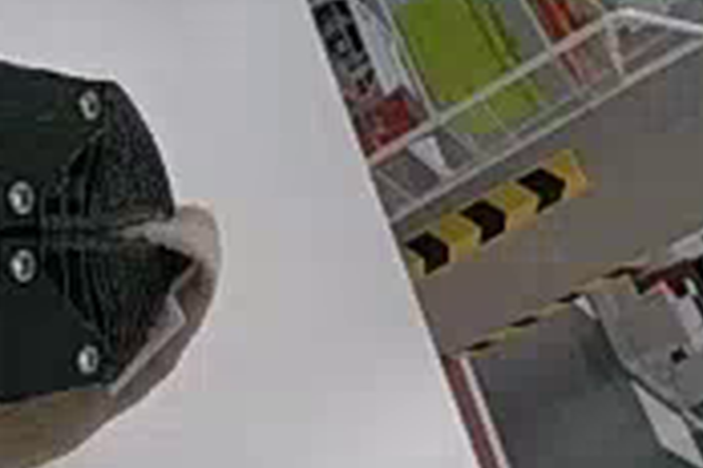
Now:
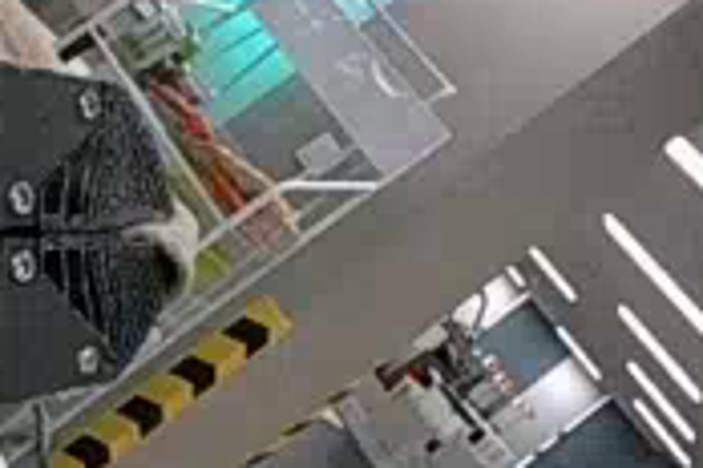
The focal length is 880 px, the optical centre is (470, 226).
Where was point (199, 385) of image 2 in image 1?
[487, 231]
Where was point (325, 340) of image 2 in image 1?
[608, 214]
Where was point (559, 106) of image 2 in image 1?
out of view
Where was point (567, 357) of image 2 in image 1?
out of view
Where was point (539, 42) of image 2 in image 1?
out of view
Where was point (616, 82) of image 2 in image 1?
out of view
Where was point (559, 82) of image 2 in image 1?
out of view
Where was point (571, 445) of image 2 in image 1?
out of view
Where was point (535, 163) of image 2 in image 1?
out of view
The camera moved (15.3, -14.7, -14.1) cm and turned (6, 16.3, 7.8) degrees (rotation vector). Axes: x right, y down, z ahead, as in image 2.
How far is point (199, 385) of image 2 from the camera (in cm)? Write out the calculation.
Same point in image 1: (487, 231)
Lens distortion: small
With the camera's turn undone = (487, 231) rotated by (-6, -16.3, -7.8) degrees = (238, 341)
Disparity in y = 341 - 385 = -44 px
Pixels from centre = 341 - 226 = 115 px
Depth = (focal length · move down - pixels from centre · move ahead) / disparity = (880 · (-14.7) - 115 · (-14.1)) / (-44) = (-12936 - (-1621.5)) / (-44) = -11314.5 / (-44) = 257.1 cm
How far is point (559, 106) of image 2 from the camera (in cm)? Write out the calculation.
Same point in image 1: out of view, so can't triangulate
Depth ≈ 262.9 cm
